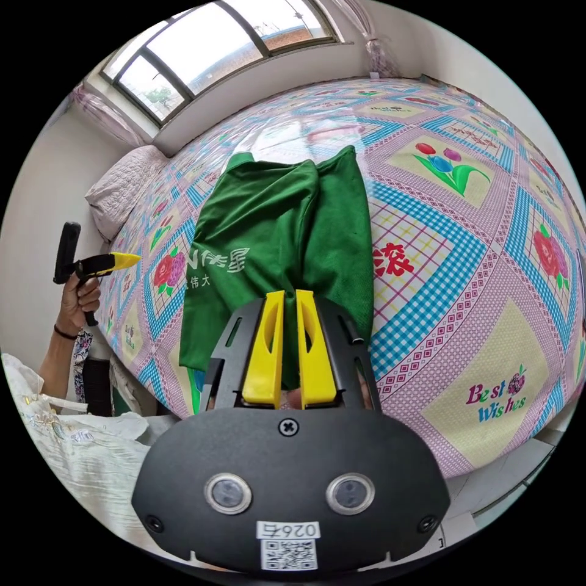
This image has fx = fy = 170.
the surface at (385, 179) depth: 20.0 centimetres
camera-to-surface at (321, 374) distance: 6.8 centimetres
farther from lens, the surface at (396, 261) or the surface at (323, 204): the surface at (323, 204)
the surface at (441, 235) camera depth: 15.1 centimetres
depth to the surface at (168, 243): 37.5 centimetres
